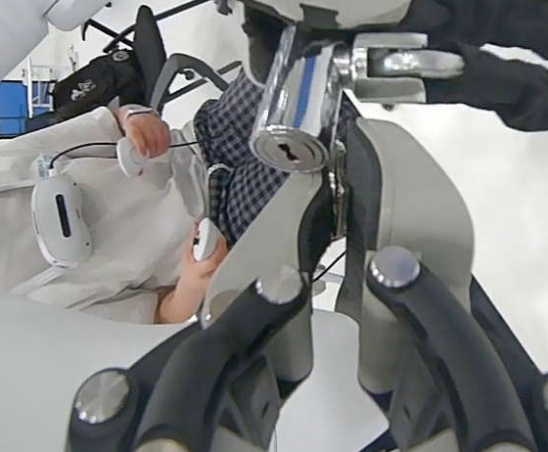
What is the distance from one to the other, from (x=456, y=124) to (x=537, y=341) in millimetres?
212

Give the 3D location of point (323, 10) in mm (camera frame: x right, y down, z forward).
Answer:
(10, -51, 104)

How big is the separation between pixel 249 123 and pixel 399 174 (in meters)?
0.87

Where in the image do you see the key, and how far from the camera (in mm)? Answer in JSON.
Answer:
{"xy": [338, 190], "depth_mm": 117}

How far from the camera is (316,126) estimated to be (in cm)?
11.0

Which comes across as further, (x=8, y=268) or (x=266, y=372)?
(x=8, y=268)

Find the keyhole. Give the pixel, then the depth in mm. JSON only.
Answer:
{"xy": [287, 153], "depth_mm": 114}

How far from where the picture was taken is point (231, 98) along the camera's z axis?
3.118 feet

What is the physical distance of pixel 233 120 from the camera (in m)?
0.97

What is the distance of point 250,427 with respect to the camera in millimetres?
85

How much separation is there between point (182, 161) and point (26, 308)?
667 mm

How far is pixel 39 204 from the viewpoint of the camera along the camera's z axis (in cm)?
82.9

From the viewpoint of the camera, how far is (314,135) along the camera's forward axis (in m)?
0.11

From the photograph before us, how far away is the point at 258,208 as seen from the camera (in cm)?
92.2

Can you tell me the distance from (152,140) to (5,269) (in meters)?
0.33

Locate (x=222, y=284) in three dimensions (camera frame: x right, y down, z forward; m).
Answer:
(-0.010, 0.011, 0.094)

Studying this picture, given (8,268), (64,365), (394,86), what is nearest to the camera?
(394,86)

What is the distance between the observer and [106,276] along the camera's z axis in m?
0.93

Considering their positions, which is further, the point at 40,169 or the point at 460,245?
the point at 40,169
